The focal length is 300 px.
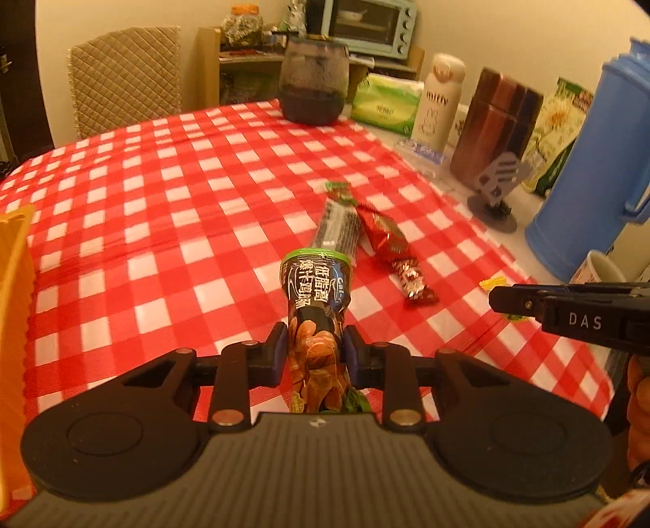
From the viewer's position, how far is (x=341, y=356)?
5.38 inches

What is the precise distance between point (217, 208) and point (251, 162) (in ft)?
0.372

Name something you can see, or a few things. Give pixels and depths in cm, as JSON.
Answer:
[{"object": "red checked tablecloth", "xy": [162, 203], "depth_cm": 31.8}]

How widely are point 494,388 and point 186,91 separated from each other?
143.7 centimetres

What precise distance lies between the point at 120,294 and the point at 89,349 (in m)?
0.059

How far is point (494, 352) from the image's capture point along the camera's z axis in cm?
23.1

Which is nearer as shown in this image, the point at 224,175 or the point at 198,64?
the point at 224,175

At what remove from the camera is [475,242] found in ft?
1.110

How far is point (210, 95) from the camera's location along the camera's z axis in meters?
0.954

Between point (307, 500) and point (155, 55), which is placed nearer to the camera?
point (307, 500)

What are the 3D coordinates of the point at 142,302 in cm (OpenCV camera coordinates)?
(-14.8, 3.9, 22.6)

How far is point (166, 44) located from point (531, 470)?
124.6 cm

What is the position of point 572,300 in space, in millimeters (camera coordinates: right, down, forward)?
(126, 22, 108)

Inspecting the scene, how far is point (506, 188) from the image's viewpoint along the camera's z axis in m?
0.343

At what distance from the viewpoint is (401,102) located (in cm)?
53.9

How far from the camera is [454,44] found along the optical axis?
0.928 m

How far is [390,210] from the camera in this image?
35.9 cm

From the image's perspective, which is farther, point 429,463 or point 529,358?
point 529,358
